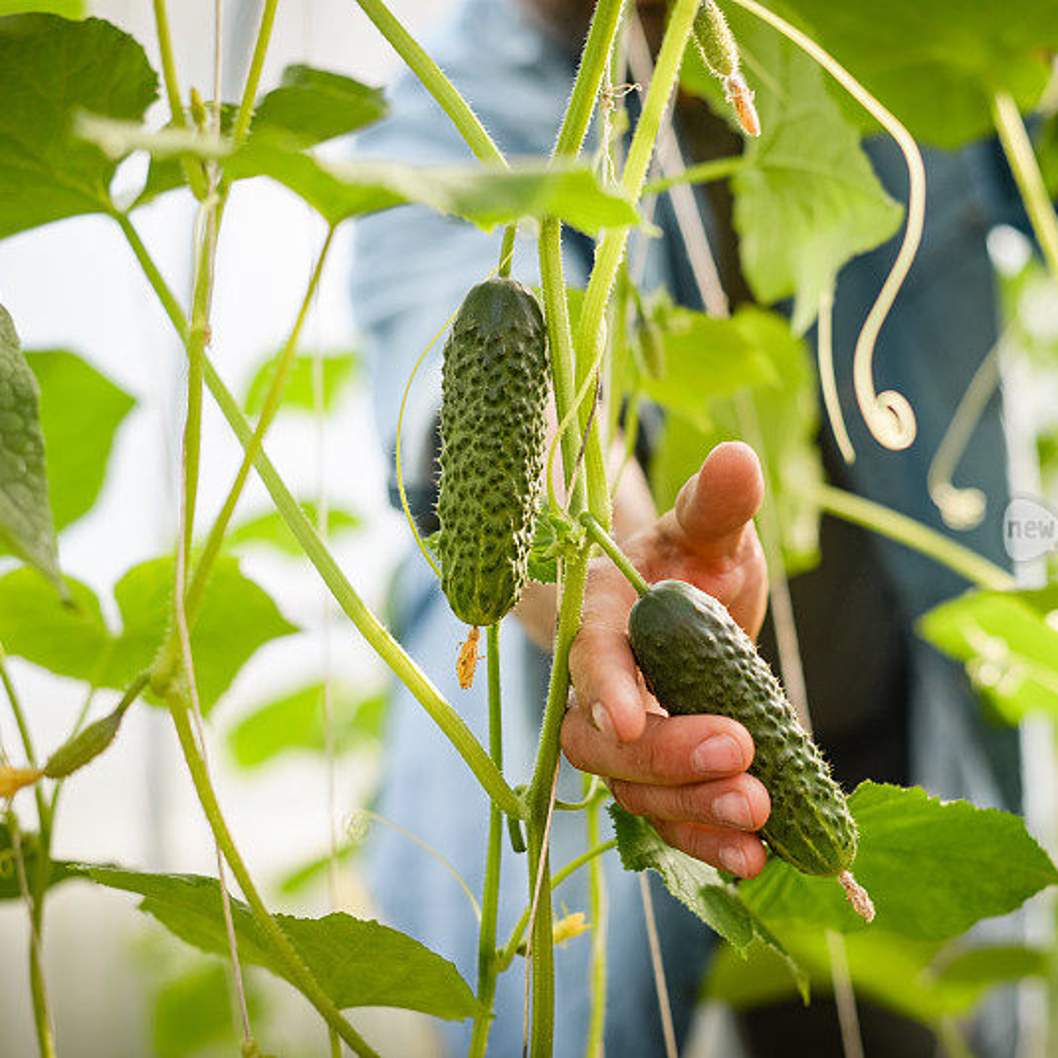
- camera range to the green cucumber at (x=492, y=448): 527 mm
- camera range to the sunlit leaf at (x=314, y=940): 595 mm
- camera range to the green leaf at (x=391, y=179): 431 mm
- camera range to the spot at pixel (x=74, y=175): 609 mm
- camera range to the plant stem at (x=331, y=567): 571 mm
- camera range to the spot at pixel (x=508, y=310): 546 mm
